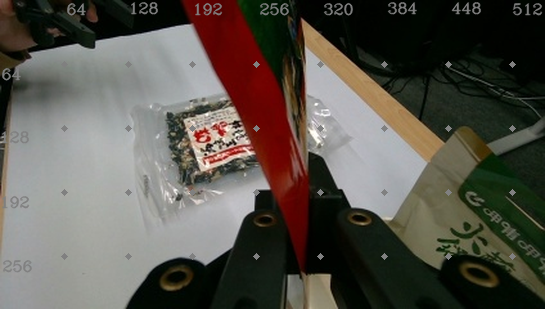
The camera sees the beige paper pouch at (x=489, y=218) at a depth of 18.6 cm.
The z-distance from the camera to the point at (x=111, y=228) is 31.0 cm.
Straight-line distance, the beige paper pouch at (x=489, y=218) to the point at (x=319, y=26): 154.4 cm.
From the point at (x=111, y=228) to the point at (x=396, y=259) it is 33.1 cm.
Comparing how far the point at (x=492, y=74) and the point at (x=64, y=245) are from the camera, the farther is the point at (x=492, y=74).
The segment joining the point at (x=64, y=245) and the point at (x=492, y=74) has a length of 217.1 cm.
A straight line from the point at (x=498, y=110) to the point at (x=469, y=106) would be 14.7 cm long.
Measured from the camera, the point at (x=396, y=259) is 5.7 cm away.
